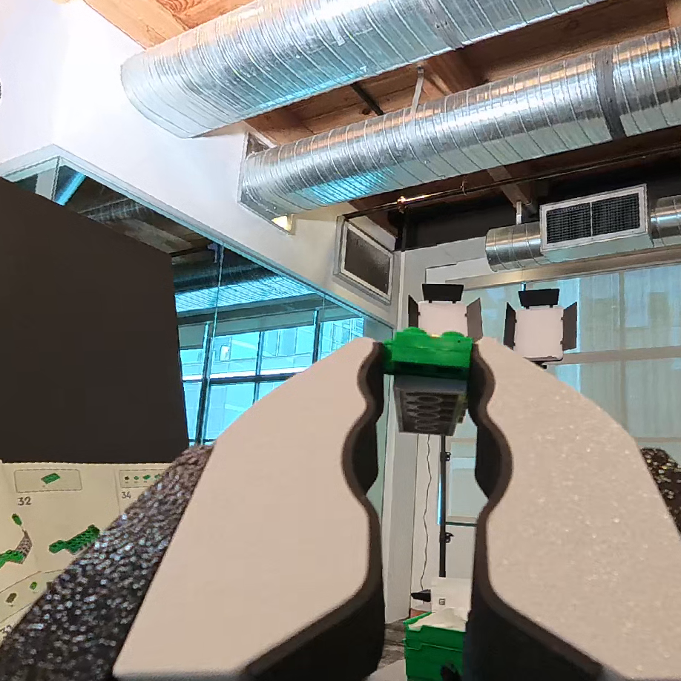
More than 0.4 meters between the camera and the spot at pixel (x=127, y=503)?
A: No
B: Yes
B
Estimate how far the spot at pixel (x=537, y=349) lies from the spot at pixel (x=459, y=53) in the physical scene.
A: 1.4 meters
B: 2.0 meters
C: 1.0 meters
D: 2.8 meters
B
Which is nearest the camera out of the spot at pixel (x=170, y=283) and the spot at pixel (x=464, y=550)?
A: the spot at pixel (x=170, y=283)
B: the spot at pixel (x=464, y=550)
A
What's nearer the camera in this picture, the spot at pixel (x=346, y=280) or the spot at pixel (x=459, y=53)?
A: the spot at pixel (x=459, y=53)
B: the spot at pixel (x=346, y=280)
A
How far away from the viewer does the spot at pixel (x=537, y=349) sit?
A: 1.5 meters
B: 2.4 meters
B
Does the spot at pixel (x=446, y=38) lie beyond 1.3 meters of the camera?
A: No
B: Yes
B
